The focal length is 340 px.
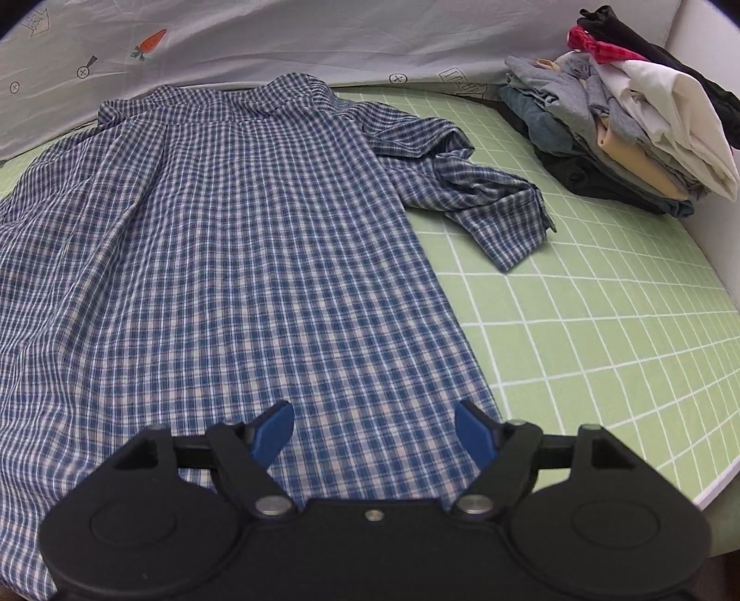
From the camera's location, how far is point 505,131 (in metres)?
0.47

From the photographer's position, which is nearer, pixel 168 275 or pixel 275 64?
pixel 168 275

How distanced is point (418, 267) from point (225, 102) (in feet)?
1.29

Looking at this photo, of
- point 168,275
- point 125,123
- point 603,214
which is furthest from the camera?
point 603,214

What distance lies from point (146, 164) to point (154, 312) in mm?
194

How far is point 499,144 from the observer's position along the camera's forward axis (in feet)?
1.42

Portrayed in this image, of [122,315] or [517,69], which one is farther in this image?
[517,69]

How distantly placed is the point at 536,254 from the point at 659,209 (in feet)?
1.29

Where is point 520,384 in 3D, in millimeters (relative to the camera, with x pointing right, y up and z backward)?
(94, -41, -210)

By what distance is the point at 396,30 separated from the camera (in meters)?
0.41

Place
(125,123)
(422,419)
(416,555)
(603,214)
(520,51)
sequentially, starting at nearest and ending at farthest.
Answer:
(416,555) → (422,419) → (125,123) → (603,214) → (520,51)

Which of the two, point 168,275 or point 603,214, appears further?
point 603,214

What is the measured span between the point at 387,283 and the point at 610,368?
0.631 feet

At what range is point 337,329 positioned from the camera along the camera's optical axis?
0.21 meters

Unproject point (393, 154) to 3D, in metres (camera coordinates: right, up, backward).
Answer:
(0.017, 0.182, -0.341)

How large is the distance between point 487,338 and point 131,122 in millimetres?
464

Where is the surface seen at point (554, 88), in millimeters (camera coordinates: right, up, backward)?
(219, 289, -310)

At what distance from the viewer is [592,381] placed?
22.0 centimetres

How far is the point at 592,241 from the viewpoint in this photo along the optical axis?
0.33 metres

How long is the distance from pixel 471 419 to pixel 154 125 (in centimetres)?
44.9

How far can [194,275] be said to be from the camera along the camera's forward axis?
8.58 inches

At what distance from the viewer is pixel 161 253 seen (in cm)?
22.4

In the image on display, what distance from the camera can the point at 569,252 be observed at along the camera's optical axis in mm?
306
